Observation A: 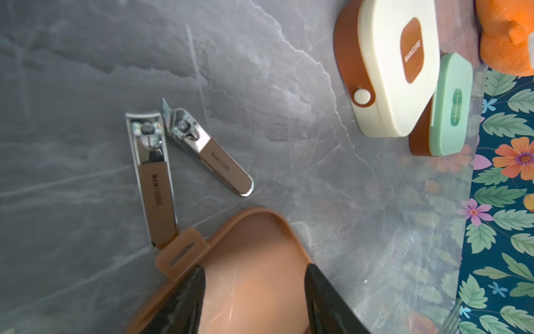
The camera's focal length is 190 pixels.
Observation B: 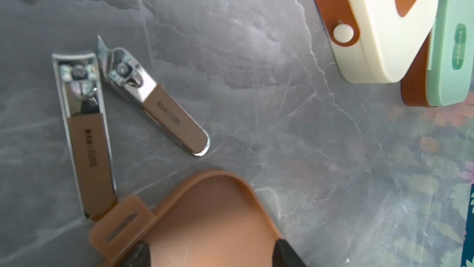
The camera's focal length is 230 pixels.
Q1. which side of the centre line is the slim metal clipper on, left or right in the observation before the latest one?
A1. left

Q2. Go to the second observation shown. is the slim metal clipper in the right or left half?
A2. left

